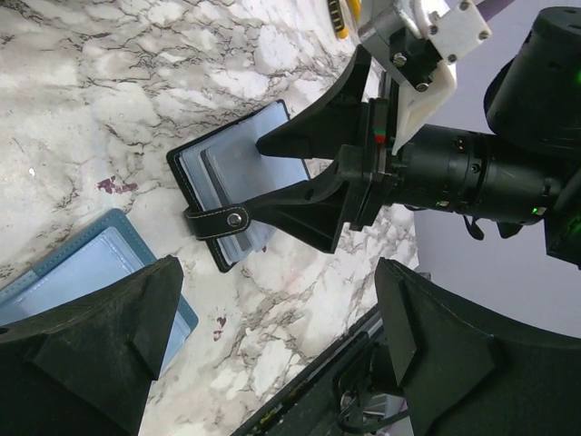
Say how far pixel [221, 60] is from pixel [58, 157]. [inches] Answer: 6.4
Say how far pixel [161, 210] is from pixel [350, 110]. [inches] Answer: 6.0
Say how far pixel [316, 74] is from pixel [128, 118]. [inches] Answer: 10.4
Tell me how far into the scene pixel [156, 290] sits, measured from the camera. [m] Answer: 0.121
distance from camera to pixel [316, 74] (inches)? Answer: 16.8
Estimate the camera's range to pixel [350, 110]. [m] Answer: 0.256
